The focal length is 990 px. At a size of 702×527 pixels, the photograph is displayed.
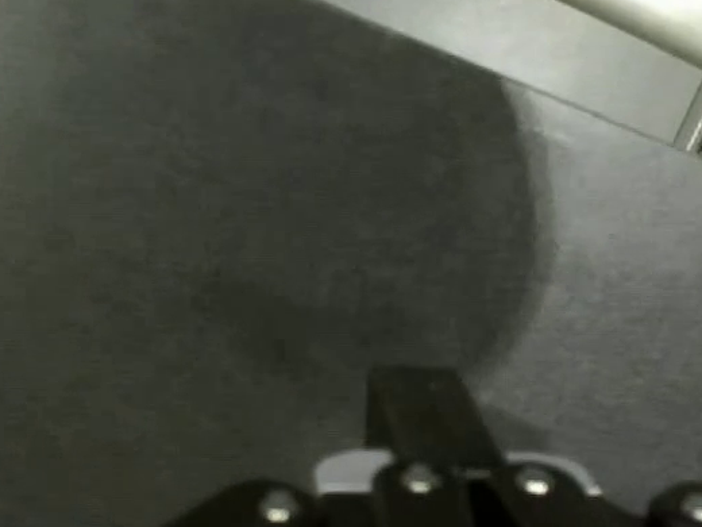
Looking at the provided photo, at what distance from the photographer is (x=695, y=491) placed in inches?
4.95

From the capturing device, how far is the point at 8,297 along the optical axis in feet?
0.68

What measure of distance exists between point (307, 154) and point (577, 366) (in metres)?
0.07

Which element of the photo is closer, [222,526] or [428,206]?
[222,526]

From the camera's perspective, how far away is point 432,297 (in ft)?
0.70

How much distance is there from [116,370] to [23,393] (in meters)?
0.02

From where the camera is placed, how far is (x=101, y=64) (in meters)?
0.21

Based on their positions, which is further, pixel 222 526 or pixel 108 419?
pixel 108 419

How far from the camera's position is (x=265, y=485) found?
0.389 ft

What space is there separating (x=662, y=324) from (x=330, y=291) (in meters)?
0.07

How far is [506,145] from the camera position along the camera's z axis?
213 millimetres

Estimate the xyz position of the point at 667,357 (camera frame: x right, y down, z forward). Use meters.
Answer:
(0.067, 0.020, 0.219)

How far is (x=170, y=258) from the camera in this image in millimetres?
210

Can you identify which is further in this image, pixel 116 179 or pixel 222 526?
pixel 116 179

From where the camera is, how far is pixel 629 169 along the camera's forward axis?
215 millimetres

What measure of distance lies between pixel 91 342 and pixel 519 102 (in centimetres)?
10.4

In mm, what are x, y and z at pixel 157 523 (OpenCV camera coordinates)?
(-43, 58, 215)

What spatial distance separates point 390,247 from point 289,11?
2.09 inches

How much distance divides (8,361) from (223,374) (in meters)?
0.05

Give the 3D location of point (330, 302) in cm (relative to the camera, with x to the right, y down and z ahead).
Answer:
(-0.5, 0.8, 21.3)

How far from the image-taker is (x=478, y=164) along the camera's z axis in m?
0.21
